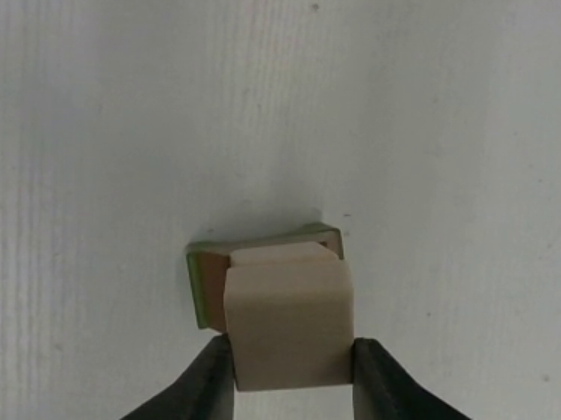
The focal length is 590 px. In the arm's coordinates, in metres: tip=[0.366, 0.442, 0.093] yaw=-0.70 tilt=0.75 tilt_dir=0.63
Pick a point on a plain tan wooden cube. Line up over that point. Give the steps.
Plain tan wooden cube: at (288, 311)
Going straight down, the gripper lands at: (297, 332)
Offset right in the picture ≈ -0.002 m
Offset up in the picture ≈ 0.005 m
Picture right, in the arm's axes = (cos(yaw), sin(yaw)) = (cos(-0.70), sin(-0.70)) = (0.765, -0.644)
Picture up, in the arm's axes = (-sin(yaw), cos(yaw)) = (0.644, 0.765)
Move = offset right × picture right + offset up × picture up = -0.002 × (0.765, -0.644) + 0.005 × (0.644, 0.765) = (0.002, 0.005) m
Goal = tip + move = (0.366, 0.442) + (0.002, 0.005) = (0.368, 0.447) m
Length of the move = √(0.002² + 0.005²) = 0.005 m
Lined up before moving (within 0.02 m)? 0.005 < 0.02, so yes
